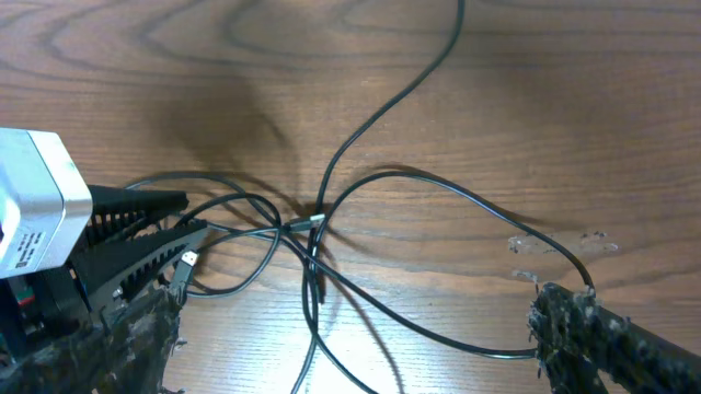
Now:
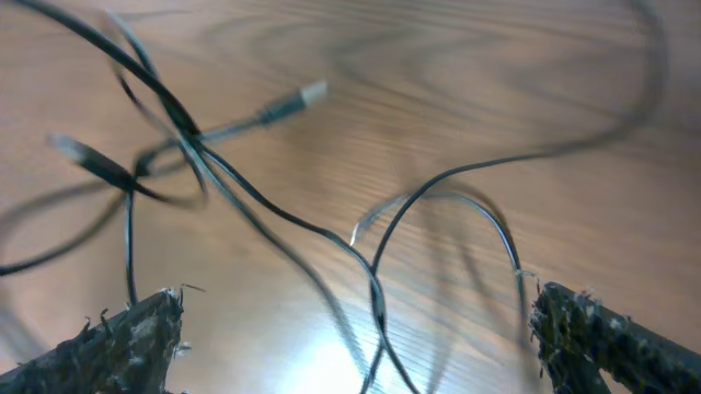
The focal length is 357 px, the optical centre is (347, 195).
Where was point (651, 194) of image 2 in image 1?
[465, 96]
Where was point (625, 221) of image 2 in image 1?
[453, 127]
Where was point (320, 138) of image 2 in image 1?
[153, 131]
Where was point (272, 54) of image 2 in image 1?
[67, 51]
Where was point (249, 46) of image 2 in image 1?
[34, 47]
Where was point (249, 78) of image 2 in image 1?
[48, 85]
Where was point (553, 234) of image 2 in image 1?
[399, 158]
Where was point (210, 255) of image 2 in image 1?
hidden
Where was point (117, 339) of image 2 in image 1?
on the gripper
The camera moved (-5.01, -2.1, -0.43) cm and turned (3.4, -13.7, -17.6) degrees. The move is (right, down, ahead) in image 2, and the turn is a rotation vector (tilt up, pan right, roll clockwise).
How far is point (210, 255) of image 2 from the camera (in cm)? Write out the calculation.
In image 1: hidden, so can't triangulate
Depth: about 41.5 cm
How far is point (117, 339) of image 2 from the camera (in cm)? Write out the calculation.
In image 1: it moves with the camera, so can't triangulate
Depth: about 6.9 cm
